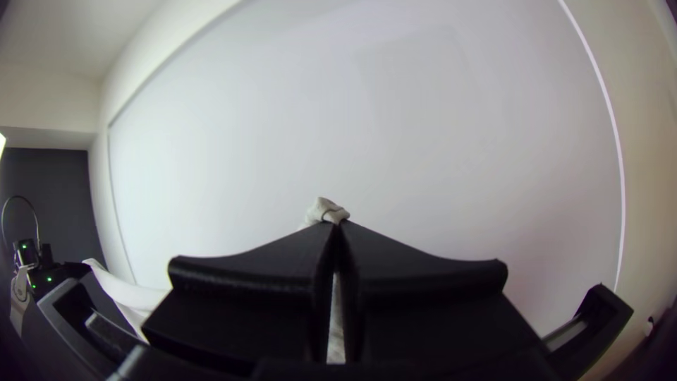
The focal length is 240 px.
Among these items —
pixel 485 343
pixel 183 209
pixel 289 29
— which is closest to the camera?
pixel 485 343

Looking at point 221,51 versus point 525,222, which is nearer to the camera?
point 525,222

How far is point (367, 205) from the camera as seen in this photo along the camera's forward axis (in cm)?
43.5

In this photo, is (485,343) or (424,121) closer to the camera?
(485,343)

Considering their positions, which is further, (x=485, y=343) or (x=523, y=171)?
(x=523, y=171)

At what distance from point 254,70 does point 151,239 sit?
0.684 meters

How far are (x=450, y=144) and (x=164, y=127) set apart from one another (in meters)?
0.764

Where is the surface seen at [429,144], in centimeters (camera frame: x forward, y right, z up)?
(40.0, 16.1, 2.9)

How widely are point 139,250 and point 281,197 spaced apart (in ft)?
2.455

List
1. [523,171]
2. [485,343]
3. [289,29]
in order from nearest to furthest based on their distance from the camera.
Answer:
[485,343], [523,171], [289,29]

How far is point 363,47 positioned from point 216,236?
1.806ft

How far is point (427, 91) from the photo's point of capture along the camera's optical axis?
397 millimetres

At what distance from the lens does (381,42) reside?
417 millimetres

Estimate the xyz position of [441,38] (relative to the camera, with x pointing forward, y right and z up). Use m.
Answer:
(0.383, 0.196, 0.231)

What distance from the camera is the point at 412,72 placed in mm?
403

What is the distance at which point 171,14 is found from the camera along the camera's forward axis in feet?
2.067

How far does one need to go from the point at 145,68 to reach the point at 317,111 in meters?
0.774

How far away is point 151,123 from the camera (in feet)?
2.065

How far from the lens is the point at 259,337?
0.030 metres

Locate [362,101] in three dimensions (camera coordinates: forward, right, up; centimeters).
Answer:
(43.1, 4.5, 10.8)

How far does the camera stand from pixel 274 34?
484mm

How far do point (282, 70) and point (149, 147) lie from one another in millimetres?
554

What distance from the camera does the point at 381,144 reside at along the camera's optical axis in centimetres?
42.4
